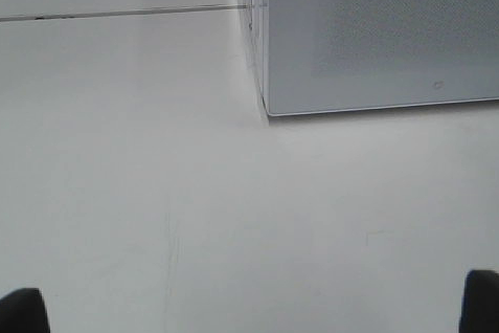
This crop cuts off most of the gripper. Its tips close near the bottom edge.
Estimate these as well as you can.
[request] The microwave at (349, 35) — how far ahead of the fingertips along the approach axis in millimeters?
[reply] approx. 388 mm
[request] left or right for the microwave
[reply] right
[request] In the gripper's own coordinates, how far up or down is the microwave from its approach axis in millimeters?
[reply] 37 mm up
